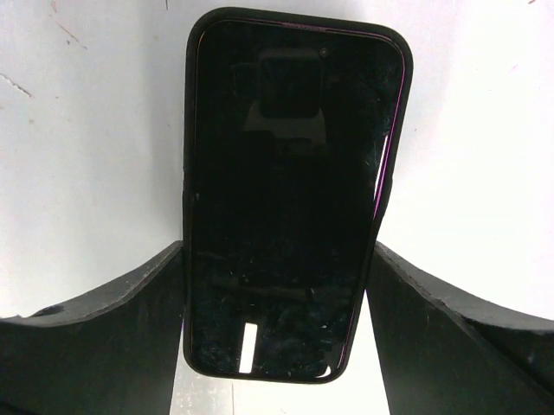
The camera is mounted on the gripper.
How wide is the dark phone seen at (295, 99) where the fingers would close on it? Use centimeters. approx. 7.5 centimeters
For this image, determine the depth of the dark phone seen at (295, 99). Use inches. approx. 4.5 inches
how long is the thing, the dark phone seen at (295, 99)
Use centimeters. approx. 14.3 centimeters
